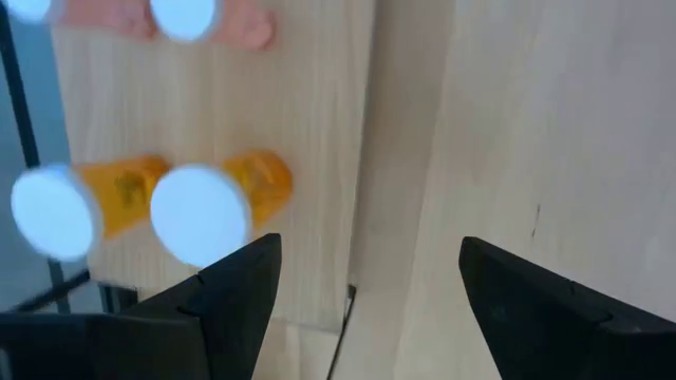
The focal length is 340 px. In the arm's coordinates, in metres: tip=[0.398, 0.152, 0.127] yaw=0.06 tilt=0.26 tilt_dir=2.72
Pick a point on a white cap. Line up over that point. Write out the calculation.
White cap: pixel (201, 211)
Spot straight below the gripper: (401, 179)
Error right in the image ≈ -0.073 m
Error up in the image ≈ 0.004 m
Image right, in the arm's axes = (cos(yaw), sin(yaw)) = (cos(0.06), sin(0.06)) = (0.998, 0.060)
Image up, in the arm's axes = (-sin(yaw), cos(yaw)) = (-0.060, 0.998)
Move = error right × image right + error up × image up = -0.073 × (0.998, 0.060) + 0.004 × (-0.060, 0.998) = (-0.073, 0.000) m
Target = tip + move = (0.398, 0.152) + (-0.073, 0.000) = (0.325, 0.152) m
Length of the move = √((-0.073)² + 0.000²) = 0.073 m
Lined up to begin with (within 0.02 m)? 0.073 ≥ 0.02, so no
